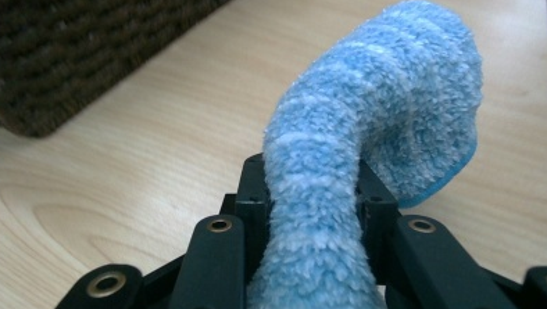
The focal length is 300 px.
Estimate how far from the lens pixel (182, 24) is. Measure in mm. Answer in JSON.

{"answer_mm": 252}

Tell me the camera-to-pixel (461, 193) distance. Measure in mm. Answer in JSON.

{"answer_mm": 174}

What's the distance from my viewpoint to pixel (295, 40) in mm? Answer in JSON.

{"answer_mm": 255}

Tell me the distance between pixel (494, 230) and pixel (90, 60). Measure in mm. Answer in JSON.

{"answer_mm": 264}

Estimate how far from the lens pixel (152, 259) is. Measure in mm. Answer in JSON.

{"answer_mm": 150}

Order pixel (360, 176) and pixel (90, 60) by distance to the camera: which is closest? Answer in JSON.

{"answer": "pixel (360, 176)"}

